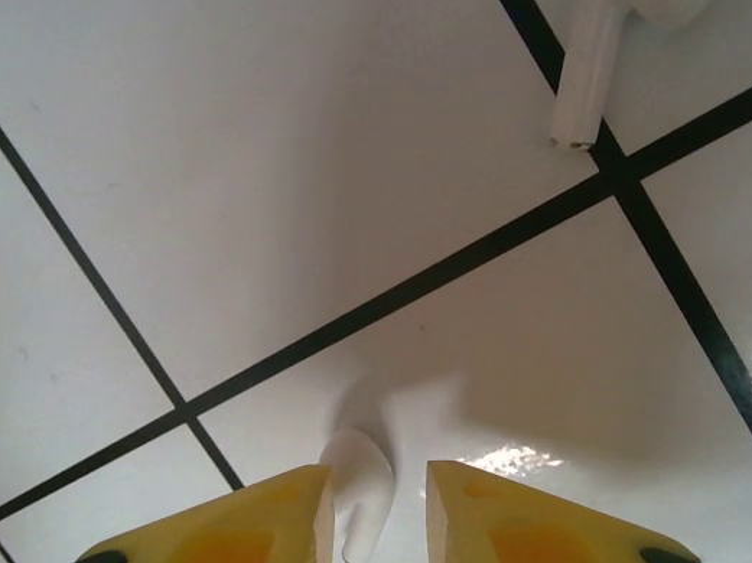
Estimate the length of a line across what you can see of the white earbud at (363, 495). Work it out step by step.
True span ≈ 2.5 cm
Edge pixels: (347, 428), (375, 546)
Span in pixels = √((375 − 347)² + (546 − 428)²) = 121 px
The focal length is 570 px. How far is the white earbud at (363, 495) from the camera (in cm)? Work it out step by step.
Distance from the camera = focal length × true span / span in pixels = 570 × 2.5 / 121 = 11.8 cm
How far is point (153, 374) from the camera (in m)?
0.127
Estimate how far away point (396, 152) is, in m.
0.092
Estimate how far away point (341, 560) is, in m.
0.124
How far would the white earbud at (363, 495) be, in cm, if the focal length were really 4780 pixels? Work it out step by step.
Distance from the camera = focal length × true span / span in pixels = 4780 × 2.5 / 121 = 98.8 cm
